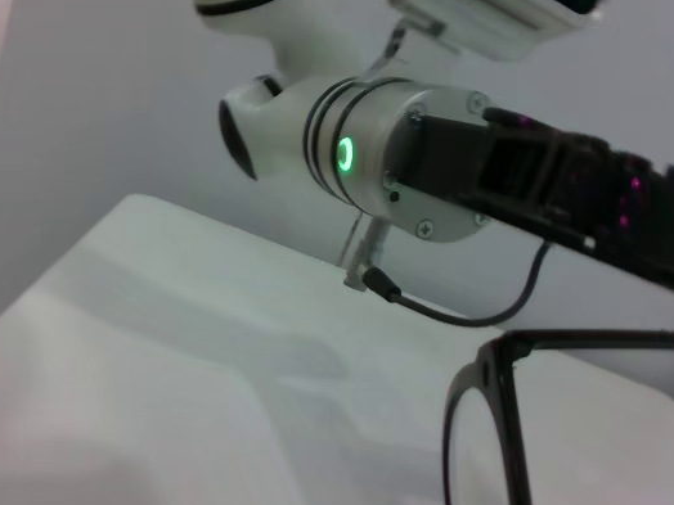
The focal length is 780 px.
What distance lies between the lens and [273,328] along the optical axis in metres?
0.579

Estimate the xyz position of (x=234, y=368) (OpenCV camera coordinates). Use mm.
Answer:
(-67, 76, 506)

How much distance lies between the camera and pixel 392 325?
2.201 ft

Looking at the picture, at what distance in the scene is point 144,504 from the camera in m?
0.364

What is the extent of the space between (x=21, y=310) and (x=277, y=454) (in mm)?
176

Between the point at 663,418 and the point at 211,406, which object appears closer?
the point at 211,406

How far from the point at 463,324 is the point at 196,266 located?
25.7 centimetres

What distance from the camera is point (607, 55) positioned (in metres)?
0.653

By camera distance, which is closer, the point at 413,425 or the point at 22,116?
the point at 413,425

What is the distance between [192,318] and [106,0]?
31.0 cm

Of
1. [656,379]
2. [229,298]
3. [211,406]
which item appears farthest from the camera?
[656,379]

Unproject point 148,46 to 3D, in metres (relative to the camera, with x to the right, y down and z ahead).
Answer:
(-0.165, -0.181, 0.684)

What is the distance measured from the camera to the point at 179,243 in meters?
0.647

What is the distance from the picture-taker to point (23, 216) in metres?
0.756

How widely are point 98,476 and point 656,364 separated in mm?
564

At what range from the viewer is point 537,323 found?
0.747 meters

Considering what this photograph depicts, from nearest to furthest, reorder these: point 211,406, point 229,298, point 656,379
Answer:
point 211,406, point 229,298, point 656,379

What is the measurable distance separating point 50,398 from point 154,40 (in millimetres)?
381

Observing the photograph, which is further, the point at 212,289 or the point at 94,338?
the point at 212,289

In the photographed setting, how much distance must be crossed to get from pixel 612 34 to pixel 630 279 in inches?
8.68

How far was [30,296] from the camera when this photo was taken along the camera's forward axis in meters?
0.481

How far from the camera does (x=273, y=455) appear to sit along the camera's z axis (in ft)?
1.437

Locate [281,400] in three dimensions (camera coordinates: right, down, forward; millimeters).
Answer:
(-35, 94, 493)
